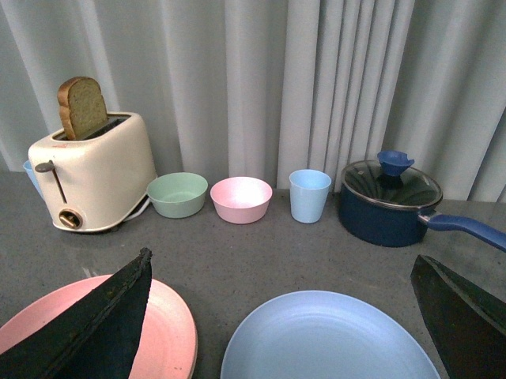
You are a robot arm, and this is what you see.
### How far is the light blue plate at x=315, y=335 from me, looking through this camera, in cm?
Approximately 38 centimetres

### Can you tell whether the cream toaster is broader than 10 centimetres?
Yes

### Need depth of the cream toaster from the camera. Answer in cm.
Approximately 49 centimetres

